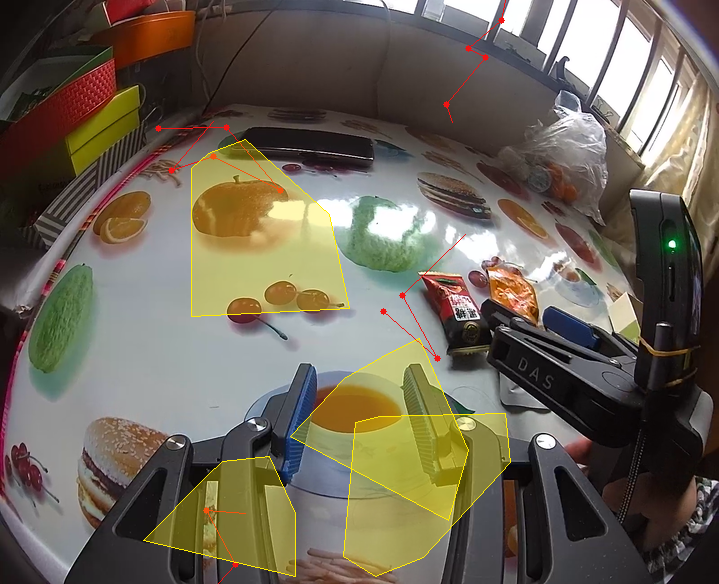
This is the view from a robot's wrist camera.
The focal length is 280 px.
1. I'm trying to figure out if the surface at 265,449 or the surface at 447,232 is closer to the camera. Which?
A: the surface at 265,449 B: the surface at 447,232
A
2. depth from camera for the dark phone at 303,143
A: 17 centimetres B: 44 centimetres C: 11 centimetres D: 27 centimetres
D
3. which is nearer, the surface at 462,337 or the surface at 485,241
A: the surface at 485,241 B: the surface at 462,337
B
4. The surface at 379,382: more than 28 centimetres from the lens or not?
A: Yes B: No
B
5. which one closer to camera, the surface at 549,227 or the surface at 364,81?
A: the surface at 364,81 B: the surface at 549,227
B
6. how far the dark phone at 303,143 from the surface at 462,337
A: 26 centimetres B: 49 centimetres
A
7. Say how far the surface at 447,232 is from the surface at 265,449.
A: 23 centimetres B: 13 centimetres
A
